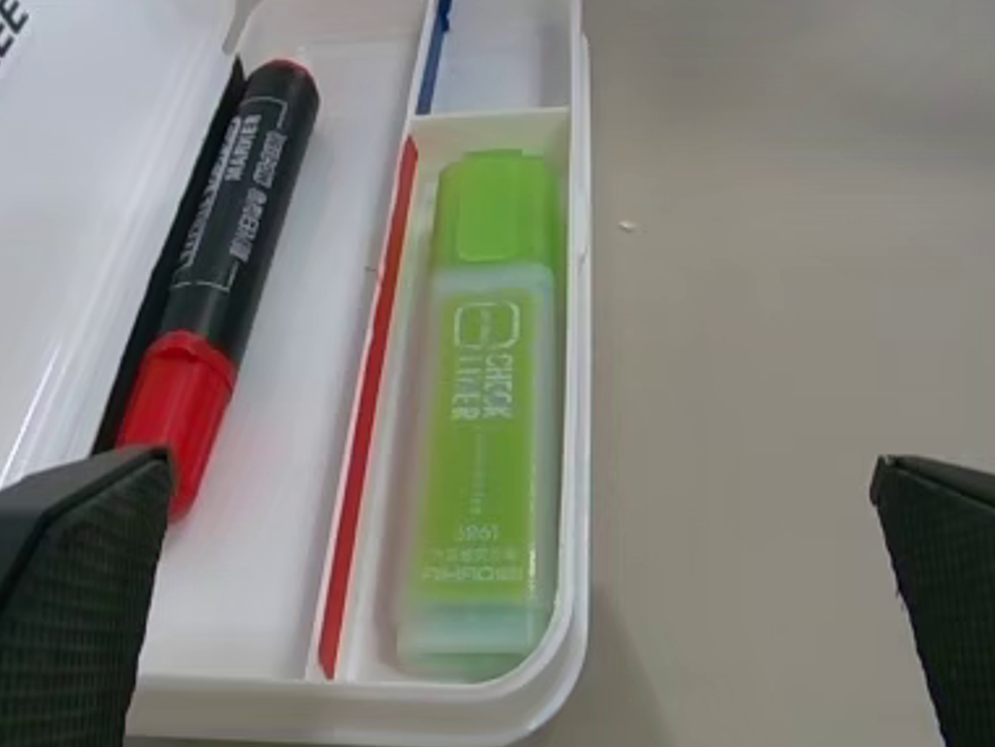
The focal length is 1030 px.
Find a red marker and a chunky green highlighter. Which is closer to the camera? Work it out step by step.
Red marker: at (184, 385), depth: about 18.0 cm
Chunky green highlighter: at (487, 555), depth: about 15.7 cm
Compare the depths: 15.7 < 18.0
Closer: chunky green highlighter
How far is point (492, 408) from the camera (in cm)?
17.3
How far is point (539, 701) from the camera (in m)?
0.148
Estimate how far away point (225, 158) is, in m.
0.217
